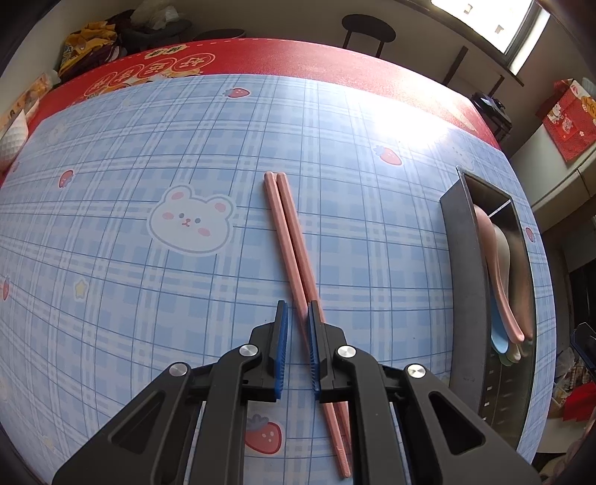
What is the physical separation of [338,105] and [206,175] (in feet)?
0.563

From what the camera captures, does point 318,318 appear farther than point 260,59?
No

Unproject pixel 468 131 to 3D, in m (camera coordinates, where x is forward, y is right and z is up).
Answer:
(0.273, 0.295, 0.200)

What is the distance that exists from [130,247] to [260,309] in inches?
4.12

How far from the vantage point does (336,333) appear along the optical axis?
94mm

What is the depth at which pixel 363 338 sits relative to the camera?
133mm

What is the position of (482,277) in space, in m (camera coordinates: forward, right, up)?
(0.120, 0.129, -0.020)

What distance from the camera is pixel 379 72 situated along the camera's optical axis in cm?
29.9

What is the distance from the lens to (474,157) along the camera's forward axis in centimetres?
24.2

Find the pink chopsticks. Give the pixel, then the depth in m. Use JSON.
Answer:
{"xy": [294, 246], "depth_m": 0.148}

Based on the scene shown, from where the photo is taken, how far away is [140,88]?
213 mm

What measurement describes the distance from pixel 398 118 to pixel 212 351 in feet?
1.016

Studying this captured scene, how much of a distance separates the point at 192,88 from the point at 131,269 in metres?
0.230

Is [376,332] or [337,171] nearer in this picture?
[376,332]

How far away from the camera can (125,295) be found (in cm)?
12.2

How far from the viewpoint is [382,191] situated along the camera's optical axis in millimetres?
181

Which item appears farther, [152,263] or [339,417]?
[152,263]

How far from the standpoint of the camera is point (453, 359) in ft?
0.429

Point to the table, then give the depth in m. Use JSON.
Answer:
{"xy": [112, 261], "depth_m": 0.128}
